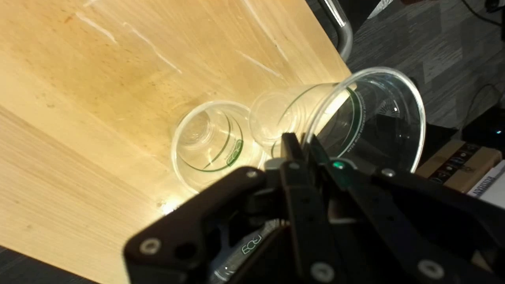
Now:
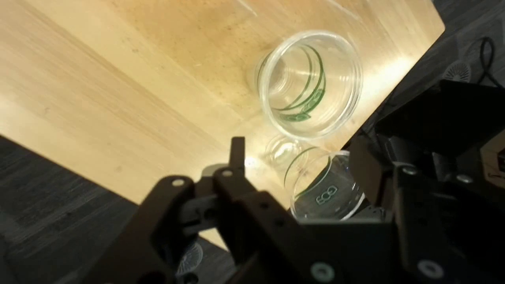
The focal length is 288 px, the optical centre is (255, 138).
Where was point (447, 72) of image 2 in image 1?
[380, 108]
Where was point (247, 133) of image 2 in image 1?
[174, 183]
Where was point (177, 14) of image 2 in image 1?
[97, 72]
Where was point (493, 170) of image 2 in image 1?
hidden
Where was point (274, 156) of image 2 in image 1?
hidden
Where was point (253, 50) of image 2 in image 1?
[179, 104]
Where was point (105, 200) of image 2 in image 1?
hidden
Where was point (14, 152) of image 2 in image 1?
out of view
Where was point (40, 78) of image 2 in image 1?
out of view
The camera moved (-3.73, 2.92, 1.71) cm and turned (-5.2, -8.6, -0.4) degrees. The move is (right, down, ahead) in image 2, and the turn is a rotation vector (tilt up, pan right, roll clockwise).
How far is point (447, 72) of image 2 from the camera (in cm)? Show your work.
In image 1: (380, 108)
Lens distortion: small
Corrected for the turn = (380, 108) rotated by (5.2, 8.6, 0.4) degrees = (438, 79)
Shift in x = 438 - 447 = -9 px, too small to triangulate
Depth ≈ 162.9 cm
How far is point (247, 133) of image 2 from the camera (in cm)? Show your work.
In image 1: (174, 183)
Lens distortion: small
Corrected for the turn = (174, 183) rotated by (5.2, 8.6, 0.4) degrees = (219, 155)
Shift in x = 219 - 247 = -28 px
Pixels from centre = 219 - 255 = -36 px
Depth = (focal length * move right - pixels from centre * move ahead) / shift = (288 * (-3.73) - (-36) * 1.71) / (-28) = (-1074.24 - (-61.56)) / (-28) = -1012.68 / (-28) = 36.2 cm
